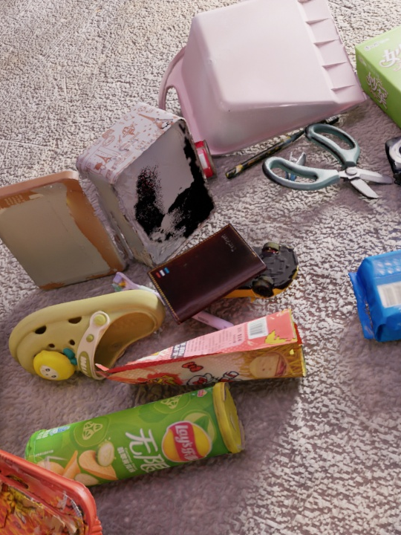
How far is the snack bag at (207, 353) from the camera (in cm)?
72.0
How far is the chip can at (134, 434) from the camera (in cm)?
69.6
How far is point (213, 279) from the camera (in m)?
0.792
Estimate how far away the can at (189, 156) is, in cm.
98.0
